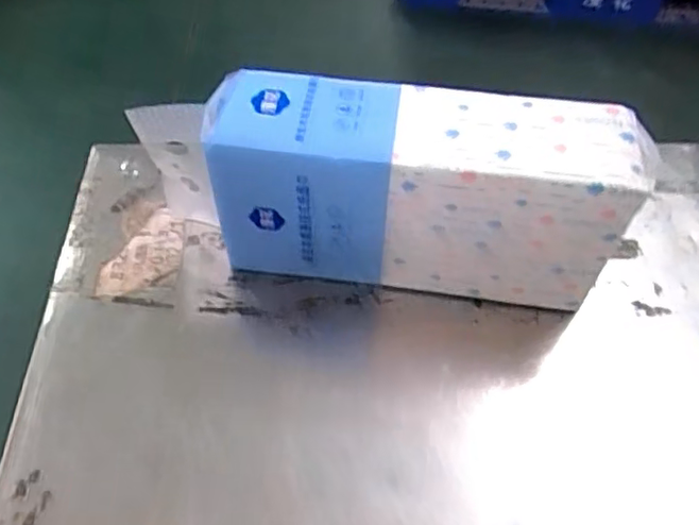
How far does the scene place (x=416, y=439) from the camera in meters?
0.516

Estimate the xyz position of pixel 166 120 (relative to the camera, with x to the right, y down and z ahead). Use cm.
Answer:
(-14.4, -11.2, 51.5)

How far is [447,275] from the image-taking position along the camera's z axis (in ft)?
1.878

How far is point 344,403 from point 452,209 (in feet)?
0.591

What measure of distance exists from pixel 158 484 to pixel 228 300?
0.165 m

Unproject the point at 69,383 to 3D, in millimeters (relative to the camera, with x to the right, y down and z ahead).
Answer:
(-227, 97, 533)

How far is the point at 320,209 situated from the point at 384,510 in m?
0.233

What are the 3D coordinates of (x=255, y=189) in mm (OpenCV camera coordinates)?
(-74, -57, 515)

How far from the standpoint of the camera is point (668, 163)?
2.295ft

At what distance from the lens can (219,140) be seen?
477 millimetres

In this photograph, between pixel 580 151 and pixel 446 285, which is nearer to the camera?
pixel 580 151

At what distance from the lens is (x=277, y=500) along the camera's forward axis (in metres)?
0.488

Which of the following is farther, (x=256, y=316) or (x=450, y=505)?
(x=256, y=316)

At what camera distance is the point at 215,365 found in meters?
0.554

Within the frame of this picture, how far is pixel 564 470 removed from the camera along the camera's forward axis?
0.492m

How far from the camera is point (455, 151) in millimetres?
480

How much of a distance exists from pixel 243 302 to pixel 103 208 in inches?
7.03

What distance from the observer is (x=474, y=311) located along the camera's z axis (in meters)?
0.591

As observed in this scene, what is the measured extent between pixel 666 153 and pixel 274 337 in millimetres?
474

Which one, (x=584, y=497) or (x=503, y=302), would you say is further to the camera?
(x=503, y=302)

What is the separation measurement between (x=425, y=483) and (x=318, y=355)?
5.49 inches
